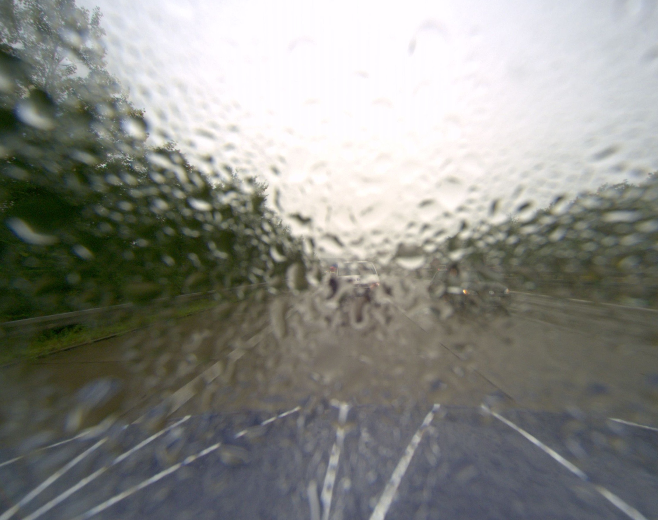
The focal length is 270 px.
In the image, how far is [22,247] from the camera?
9067mm

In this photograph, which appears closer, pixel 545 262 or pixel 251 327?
pixel 251 327

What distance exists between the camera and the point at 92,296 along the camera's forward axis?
11215 millimetres

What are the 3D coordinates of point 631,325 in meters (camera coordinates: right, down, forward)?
(8.03, 1.73, 6.41)

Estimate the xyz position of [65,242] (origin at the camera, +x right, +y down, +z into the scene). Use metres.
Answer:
(-9.59, -0.60, 10.53)

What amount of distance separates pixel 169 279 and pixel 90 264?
3.50m

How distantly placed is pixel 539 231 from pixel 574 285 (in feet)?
160

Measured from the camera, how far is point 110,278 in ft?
39.5

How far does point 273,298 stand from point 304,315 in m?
7.48

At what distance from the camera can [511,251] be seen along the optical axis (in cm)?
5445

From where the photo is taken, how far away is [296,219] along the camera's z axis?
48201 mm

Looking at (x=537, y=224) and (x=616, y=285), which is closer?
(x=616, y=285)

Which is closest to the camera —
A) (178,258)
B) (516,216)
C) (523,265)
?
(178,258)

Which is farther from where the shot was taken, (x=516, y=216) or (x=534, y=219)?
(x=516, y=216)

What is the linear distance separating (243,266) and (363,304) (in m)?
18.3

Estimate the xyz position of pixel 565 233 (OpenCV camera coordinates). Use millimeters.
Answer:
(42404, -4667, 44677)

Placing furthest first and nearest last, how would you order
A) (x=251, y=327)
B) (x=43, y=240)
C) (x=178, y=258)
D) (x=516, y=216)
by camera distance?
(x=516, y=216) → (x=178, y=258) → (x=43, y=240) → (x=251, y=327)

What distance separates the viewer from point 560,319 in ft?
24.5

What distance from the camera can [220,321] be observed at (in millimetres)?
9193

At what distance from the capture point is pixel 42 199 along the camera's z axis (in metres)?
11.4

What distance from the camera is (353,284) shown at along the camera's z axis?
1172cm

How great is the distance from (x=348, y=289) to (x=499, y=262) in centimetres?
5966

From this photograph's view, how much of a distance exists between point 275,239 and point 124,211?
2494 cm
